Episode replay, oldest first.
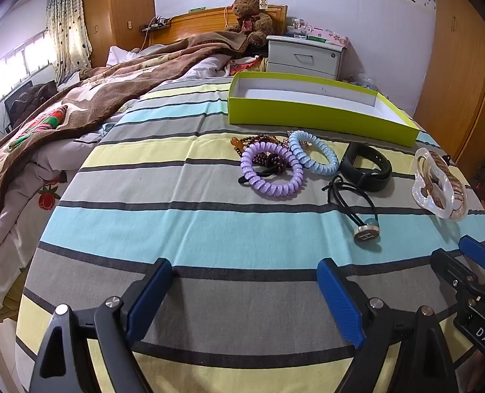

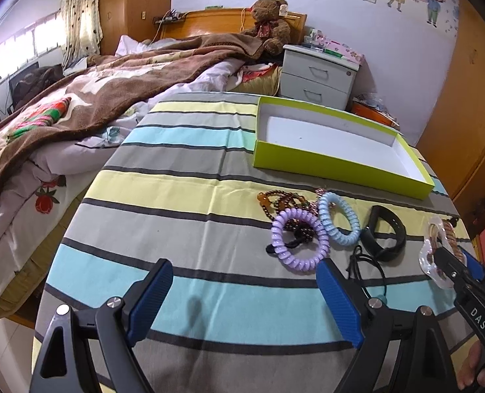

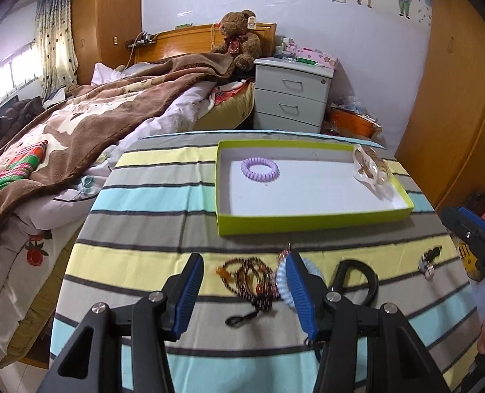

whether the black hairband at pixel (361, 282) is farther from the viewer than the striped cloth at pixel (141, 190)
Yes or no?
no

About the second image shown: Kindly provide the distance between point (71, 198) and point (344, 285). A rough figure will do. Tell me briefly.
roughly 54cm

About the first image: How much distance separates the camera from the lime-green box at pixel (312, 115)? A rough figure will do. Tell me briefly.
About 22cm.

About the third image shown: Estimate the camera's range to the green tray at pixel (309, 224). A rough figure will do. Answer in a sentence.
I'd estimate 21cm.

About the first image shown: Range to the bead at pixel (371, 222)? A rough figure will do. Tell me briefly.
Roughly 12cm from the viewpoint.

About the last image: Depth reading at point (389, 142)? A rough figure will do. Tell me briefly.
Somewhere near 119cm.

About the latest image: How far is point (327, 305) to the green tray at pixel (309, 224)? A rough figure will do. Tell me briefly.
roughly 15cm

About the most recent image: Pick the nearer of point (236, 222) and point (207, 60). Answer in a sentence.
That's point (236, 222).

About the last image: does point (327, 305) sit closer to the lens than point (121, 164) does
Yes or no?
yes

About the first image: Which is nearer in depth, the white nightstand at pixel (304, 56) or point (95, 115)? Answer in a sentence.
It looks like point (95, 115) is nearer.

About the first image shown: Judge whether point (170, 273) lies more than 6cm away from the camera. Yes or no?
yes

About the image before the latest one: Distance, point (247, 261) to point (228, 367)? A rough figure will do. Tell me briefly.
Close to 8cm.

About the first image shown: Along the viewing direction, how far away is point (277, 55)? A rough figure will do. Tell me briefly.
About 89cm from the camera.

